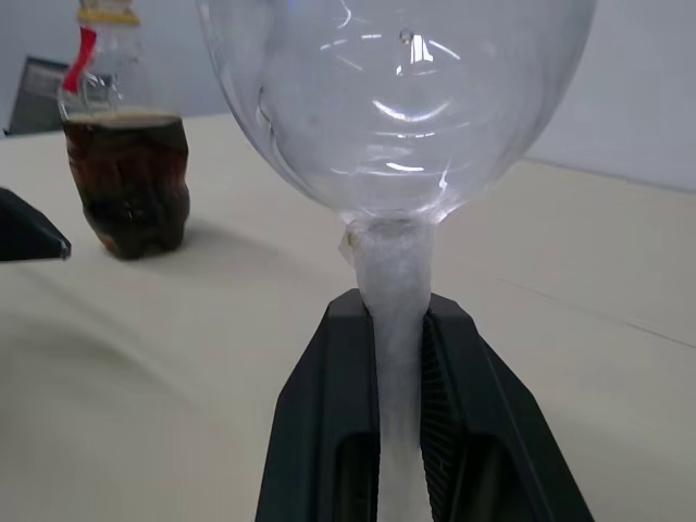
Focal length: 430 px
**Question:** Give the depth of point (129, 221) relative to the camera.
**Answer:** 30.6 centimetres

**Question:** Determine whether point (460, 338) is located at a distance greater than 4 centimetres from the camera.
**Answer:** yep

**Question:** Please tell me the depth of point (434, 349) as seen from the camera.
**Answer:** 7.3 centimetres

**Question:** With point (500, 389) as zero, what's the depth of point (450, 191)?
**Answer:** 3.5 centimetres

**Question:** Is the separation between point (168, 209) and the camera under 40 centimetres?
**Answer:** yep

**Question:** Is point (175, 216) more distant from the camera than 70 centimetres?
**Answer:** nope

